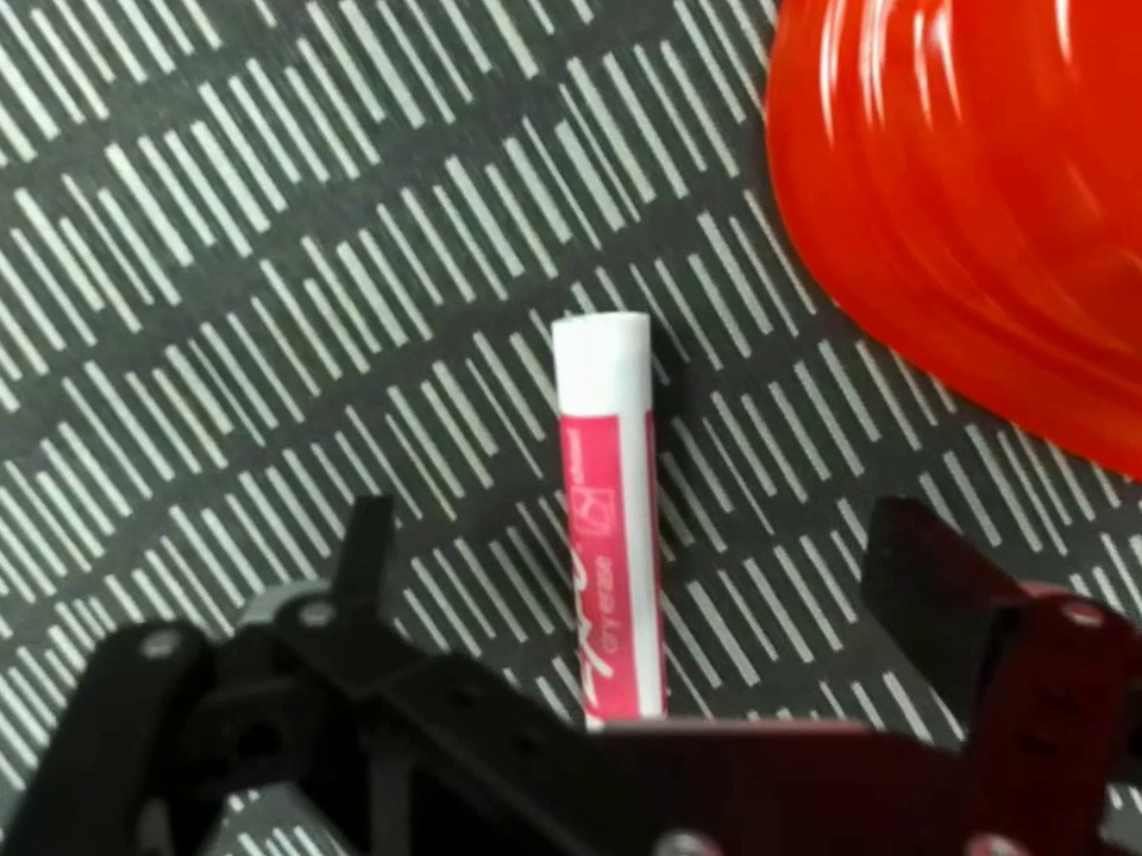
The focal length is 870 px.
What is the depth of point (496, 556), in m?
0.186
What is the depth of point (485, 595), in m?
0.188
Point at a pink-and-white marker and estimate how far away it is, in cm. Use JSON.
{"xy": [602, 342], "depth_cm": 16.2}
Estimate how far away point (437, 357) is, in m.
0.177
